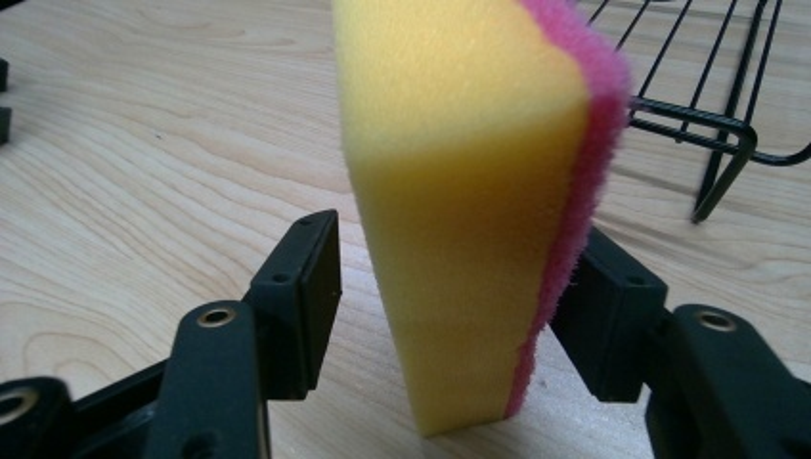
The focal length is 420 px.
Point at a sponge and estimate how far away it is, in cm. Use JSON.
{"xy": [482, 81], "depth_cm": 4.4}
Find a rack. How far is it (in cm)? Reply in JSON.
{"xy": [745, 21], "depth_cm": 24.5}
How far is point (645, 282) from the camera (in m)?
0.072
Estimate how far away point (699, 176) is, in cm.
17.3
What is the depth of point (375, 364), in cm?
13.8
